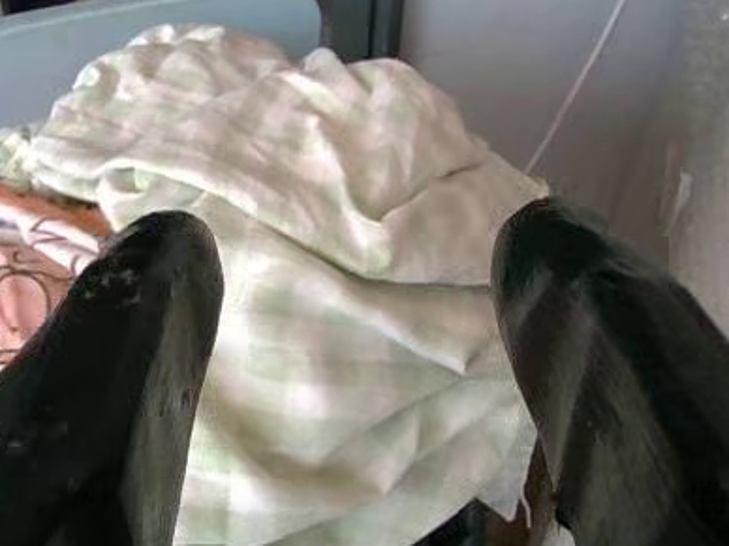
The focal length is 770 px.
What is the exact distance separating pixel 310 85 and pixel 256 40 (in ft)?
0.27

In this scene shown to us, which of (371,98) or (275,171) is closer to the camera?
(275,171)

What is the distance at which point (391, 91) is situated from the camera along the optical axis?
323mm

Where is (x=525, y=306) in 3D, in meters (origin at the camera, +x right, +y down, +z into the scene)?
(0.019, 0.004, 0.096)

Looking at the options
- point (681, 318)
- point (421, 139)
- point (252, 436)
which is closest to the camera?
point (681, 318)

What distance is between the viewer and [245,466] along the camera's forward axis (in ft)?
0.84

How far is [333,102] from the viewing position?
12.26 inches

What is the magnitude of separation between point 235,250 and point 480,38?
0.73 m

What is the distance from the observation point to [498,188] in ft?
1.07

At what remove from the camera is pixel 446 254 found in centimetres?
29.3

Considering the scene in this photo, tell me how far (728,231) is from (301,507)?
9.60 inches

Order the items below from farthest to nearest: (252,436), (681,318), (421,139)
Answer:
(421,139) → (252,436) → (681,318)

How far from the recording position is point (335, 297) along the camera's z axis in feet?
0.89

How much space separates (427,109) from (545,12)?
0.62 meters

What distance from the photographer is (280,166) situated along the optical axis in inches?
10.99

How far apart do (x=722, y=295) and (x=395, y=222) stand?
0.19 metres

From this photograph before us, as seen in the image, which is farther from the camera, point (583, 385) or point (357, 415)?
point (357, 415)

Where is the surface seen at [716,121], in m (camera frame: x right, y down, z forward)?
(0.174, -0.076, 0.383)

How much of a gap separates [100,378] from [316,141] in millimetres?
236

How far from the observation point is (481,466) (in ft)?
0.96

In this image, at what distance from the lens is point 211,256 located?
0.10 m

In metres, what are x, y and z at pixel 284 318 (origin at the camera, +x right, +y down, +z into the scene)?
(-0.028, 0.015, 0.267)

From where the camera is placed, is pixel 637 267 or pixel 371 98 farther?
pixel 371 98
